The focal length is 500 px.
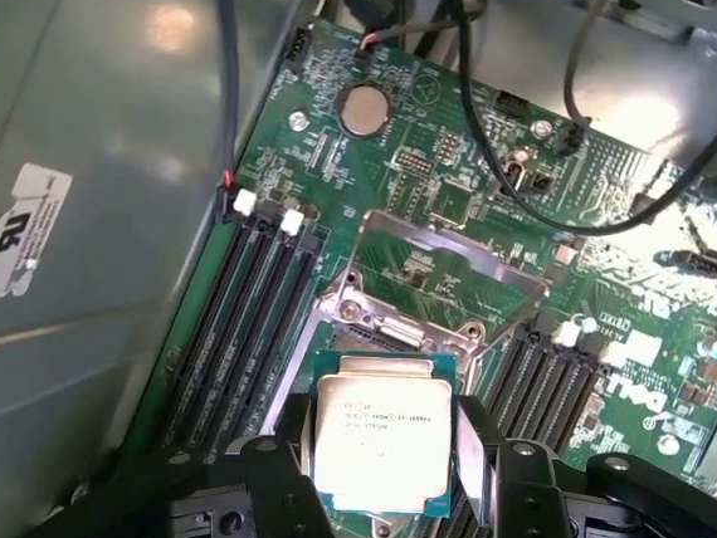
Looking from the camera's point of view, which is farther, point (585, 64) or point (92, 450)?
point (585, 64)

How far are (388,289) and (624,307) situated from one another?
0.325ft

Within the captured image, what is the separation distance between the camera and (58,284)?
0.410 feet

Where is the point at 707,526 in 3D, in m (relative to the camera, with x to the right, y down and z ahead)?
(0.056, 0.041, 0.080)

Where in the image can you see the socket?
(364, 337)

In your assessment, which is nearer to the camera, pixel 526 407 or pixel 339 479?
pixel 339 479

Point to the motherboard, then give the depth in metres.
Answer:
(448, 200), 0.210 metres

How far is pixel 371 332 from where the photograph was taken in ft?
0.680

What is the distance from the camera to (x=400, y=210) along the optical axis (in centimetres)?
21.1

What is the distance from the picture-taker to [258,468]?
95 mm

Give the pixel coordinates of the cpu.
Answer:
(380, 445)

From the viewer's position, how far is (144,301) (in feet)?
0.598

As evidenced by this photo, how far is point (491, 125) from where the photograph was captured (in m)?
0.209

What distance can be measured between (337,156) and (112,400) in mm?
138

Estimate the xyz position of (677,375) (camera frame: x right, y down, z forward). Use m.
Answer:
(0.133, 0.045, 0.209)

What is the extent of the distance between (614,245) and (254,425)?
0.171m

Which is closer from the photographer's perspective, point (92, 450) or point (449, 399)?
point (449, 399)

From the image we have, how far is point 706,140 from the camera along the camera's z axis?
219mm

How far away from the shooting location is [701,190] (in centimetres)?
20.5

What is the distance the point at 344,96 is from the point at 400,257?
0.233ft
